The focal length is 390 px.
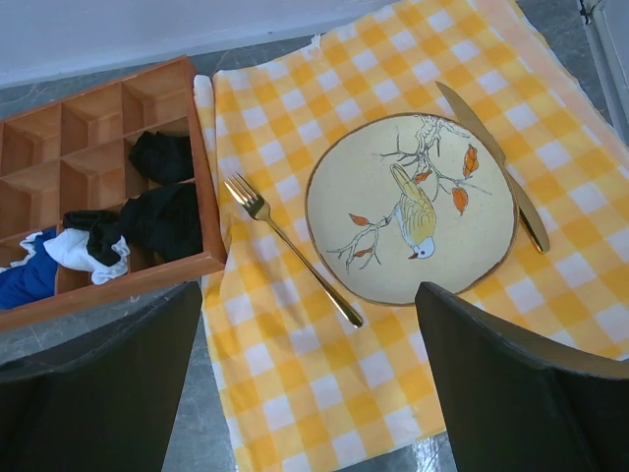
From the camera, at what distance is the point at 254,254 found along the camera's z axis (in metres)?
0.398

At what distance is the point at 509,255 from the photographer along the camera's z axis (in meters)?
0.359

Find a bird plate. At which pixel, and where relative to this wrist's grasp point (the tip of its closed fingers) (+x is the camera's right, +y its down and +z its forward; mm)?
(414, 210), offset (103, -47, 234)

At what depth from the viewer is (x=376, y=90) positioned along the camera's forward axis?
443mm

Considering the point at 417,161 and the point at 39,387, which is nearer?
the point at 39,387

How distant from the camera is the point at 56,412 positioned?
6.6 centimetres

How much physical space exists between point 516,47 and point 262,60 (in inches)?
11.97

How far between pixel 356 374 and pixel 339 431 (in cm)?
5.1

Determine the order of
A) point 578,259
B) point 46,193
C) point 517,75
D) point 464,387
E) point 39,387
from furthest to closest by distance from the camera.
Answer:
1. point 46,193
2. point 517,75
3. point 578,259
4. point 464,387
5. point 39,387

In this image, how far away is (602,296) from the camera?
33.2 centimetres

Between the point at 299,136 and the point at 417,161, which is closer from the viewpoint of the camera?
the point at 417,161

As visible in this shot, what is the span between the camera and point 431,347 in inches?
5.21

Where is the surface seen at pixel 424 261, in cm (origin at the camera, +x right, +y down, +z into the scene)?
(10.6, 2.3, 36.5)

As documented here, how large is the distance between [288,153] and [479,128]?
0.207 meters

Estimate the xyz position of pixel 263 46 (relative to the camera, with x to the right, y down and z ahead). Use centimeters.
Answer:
(-6.5, -25.3, 51.0)

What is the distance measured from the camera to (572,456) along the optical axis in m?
0.065

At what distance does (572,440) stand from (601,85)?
48.5 cm

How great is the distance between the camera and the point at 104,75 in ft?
1.797
